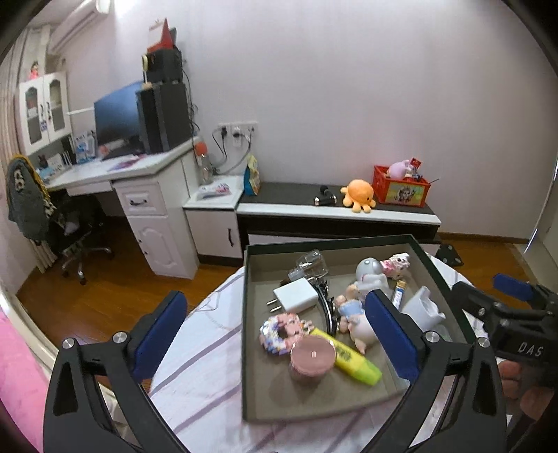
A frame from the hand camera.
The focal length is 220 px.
I'm trying to figure out if the white desk @ column 140, row 174 or the yellow highlighter @ column 345, row 355 is closer to the camera. Which? Answer in a sentence.
Answer: For the white desk @ column 140, row 174 versus the yellow highlighter @ column 345, row 355, closer to the camera is the yellow highlighter.
I'm trying to figure out if the block toy @ column 279, row 329 or the pink round tin @ column 312, row 357 is closer to the camera. Which? Answer in a sentence.
Answer: For the block toy @ column 279, row 329 versus the pink round tin @ column 312, row 357, closer to the camera is the pink round tin.
I'm trying to figure out if the white charger @ column 296, row 299 or the low black-and-white cabinet @ column 335, row 213 is closer to the camera. Which? Answer in a sentence.
Answer: For the white charger @ column 296, row 299 versus the low black-and-white cabinet @ column 335, row 213, closer to the camera is the white charger.
I'm trying to figure out if the spot at pixel column 329, row 179 or the spot at pixel column 398, row 171 is closer to the camera. Which? Answer in a sentence.
Answer: For the spot at pixel column 329, row 179 versus the spot at pixel column 398, row 171, closer to the camera is the spot at pixel column 398, row 171.
I'm trying to figure out if the spot at pixel column 110, row 196 or the spot at pixel column 221, row 100 is closer to the camera. Which? Answer in a sentence.
Answer: For the spot at pixel column 110, row 196 versus the spot at pixel column 221, row 100, closer to the camera is the spot at pixel column 221, row 100.
Estimate depth: the spot at pixel column 193, row 105. (in meters) Answer in a sentence.
Answer: The z-distance from the camera to the spot at pixel column 193, row 105 is 1.114 meters.
Tell me how far it is between the white desk @ column 140, row 174 and the yellow highlighter @ column 345, row 355. (in meters) Answer in a sentence.
Answer: Measured in 3D, the distance from the white desk @ column 140, row 174 to the yellow highlighter @ column 345, row 355 is 1.009 meters.
